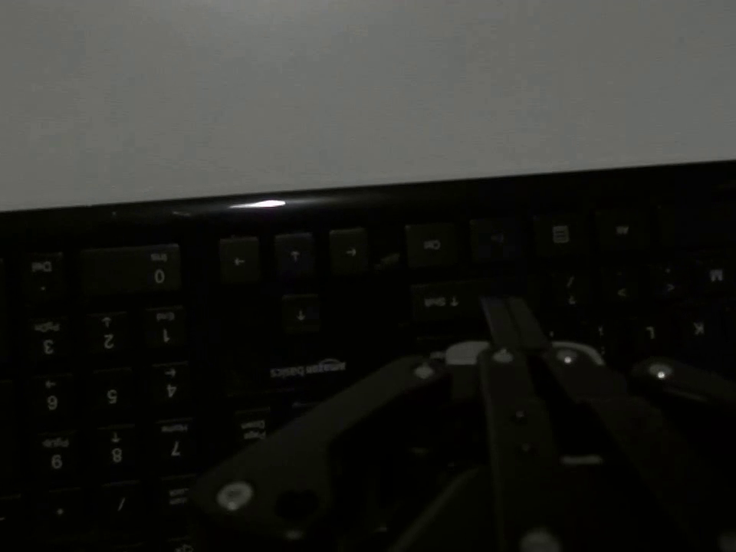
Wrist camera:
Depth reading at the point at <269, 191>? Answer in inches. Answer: Its depth is about 8.4 in.
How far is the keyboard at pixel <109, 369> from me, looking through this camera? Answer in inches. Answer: 7.7 in from the camera.
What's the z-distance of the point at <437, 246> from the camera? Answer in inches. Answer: It's 7.9 in away.
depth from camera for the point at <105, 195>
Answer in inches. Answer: Around 8.3 in.
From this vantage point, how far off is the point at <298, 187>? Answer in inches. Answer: Somewhere near 8.4 in.
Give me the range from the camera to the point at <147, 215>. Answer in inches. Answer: That's 7.8 in.
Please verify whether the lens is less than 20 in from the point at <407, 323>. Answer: yes
